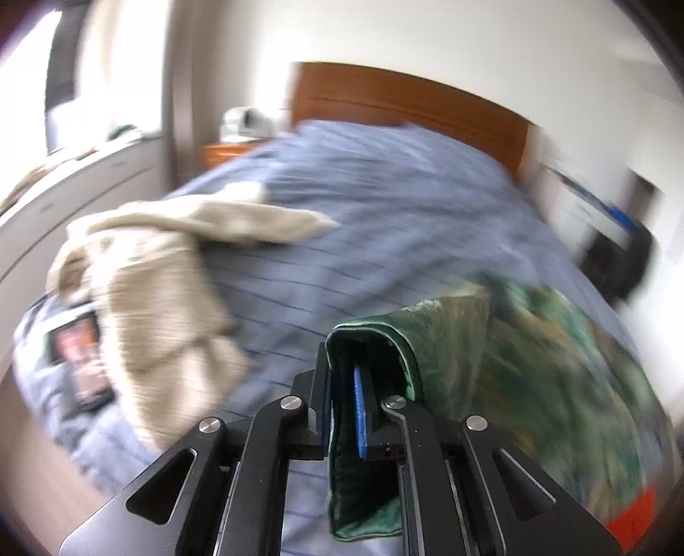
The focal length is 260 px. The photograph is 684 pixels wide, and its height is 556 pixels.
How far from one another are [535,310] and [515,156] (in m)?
1.590

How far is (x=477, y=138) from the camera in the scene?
1.444 meters

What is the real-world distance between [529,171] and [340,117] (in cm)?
144.3

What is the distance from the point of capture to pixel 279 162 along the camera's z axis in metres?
1.022

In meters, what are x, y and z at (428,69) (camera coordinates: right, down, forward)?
(0.597, -1.463, 1.282)

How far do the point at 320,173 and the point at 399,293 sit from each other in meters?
0.671

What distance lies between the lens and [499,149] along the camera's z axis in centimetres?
144.6

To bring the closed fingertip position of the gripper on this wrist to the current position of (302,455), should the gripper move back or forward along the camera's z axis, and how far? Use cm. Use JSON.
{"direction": "back", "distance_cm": 6.5}

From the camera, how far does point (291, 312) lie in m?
0.411

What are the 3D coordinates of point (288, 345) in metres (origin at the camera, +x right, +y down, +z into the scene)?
(-0.075, 0.087, 0.365)

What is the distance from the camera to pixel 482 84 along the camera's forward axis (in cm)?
124.9

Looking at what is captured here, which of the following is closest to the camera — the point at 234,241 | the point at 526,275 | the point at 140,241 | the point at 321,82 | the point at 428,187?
the point at 140,241

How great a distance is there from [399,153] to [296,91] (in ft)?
2.915

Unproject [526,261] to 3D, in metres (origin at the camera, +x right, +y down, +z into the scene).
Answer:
(0.603, -0.074, 0.705)

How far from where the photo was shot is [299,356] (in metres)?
0.355

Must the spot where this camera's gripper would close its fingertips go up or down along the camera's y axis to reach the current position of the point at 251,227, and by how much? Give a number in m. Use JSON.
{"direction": "up", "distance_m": 0.148}

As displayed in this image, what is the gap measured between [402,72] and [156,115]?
69.04 inches

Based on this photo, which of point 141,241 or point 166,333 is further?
point 141,241

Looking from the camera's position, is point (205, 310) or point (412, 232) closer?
point (205, 310)

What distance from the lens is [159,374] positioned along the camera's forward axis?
272 millimetres

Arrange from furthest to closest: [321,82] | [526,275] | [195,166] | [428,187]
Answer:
[195,166] → [321,82] → [428,187] → [526,275]

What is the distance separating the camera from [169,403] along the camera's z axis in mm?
254

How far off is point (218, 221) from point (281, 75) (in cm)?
176.7

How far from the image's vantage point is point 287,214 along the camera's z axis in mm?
574

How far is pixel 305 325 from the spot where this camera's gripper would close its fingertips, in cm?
27.2

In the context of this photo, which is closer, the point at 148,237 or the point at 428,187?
the point at 148,237

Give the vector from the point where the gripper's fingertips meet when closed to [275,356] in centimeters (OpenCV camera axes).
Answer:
(-9.0, 6.4, 21.5)
